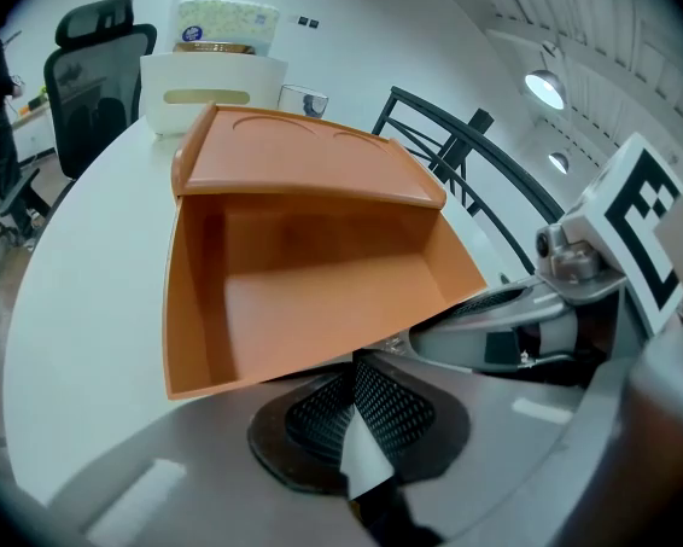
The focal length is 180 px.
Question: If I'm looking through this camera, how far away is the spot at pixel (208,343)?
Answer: 4.5 inches.

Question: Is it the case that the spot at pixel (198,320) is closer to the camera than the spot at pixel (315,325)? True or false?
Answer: True.

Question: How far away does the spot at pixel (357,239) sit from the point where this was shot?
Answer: 7.5 inches.

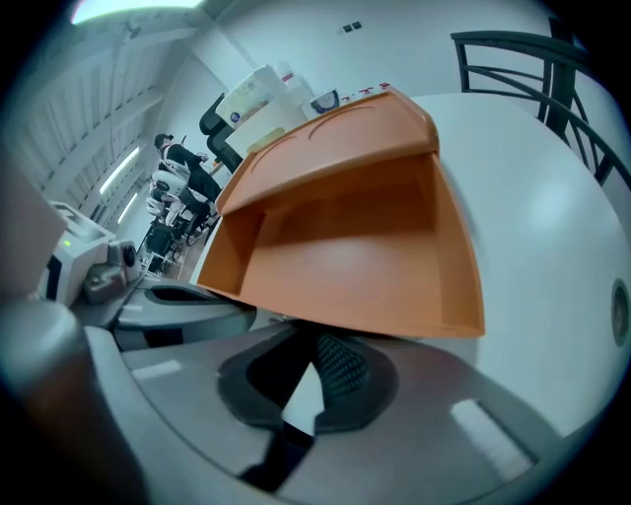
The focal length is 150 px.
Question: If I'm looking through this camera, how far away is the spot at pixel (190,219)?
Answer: 98.0 inches.

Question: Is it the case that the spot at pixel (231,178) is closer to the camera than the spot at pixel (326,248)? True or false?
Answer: False.

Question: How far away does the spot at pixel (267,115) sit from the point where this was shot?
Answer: 9.0 inches.

